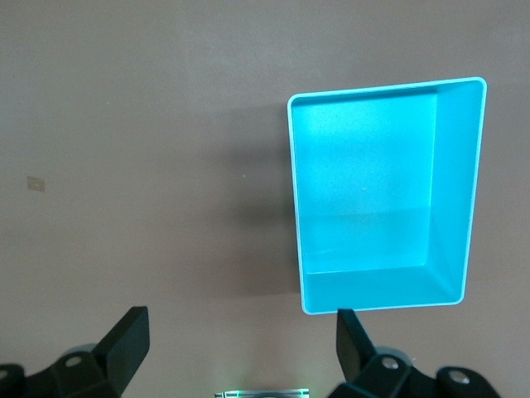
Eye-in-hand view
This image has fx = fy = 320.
### Can you tell me the distance from the gripper's fingers to the turquoise bin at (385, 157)? I need it in inches. Leave out the unit.
16.5

